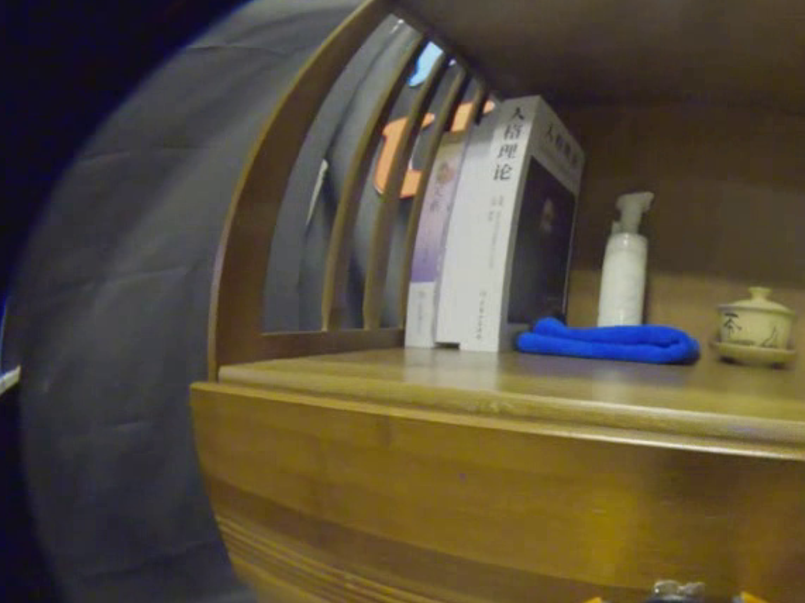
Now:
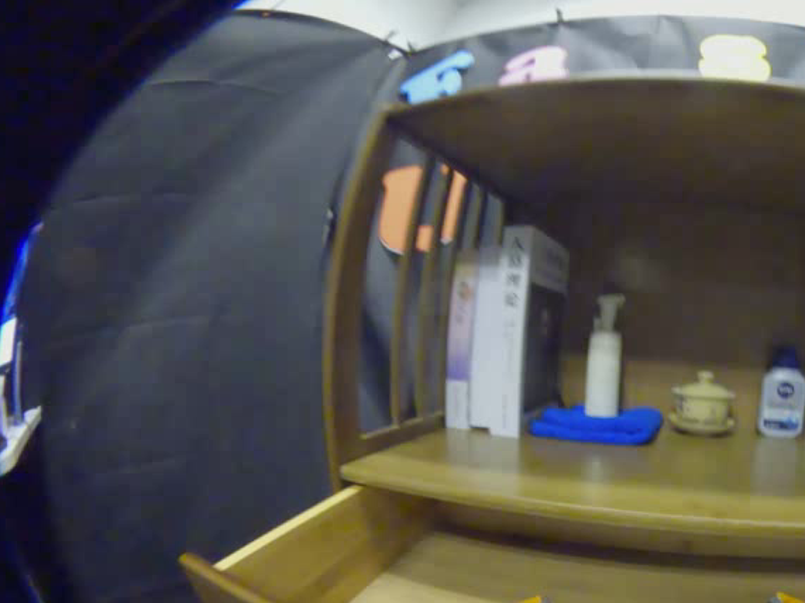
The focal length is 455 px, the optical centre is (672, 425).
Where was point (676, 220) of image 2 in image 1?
[716, 121]
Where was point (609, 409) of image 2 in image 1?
[630, 320]
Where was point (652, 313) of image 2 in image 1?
[688, 228]
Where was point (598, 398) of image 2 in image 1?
[615, 311]
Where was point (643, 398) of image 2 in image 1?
[676, 320]
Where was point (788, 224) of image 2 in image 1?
out of view
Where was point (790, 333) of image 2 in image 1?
out of view
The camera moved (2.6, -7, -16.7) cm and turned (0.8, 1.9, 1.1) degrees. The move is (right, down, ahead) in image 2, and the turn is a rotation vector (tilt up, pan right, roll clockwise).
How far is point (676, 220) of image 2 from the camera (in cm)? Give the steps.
In image 1: (716, 121)
Lens distortion: too large to triangulate
Estimated depth ≈ 58.9 cm
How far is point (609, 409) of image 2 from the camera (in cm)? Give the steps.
In image 1: (630, 320)
Lens distortion: too large to triangulate
Estimated depth ≈ 59.9 cm
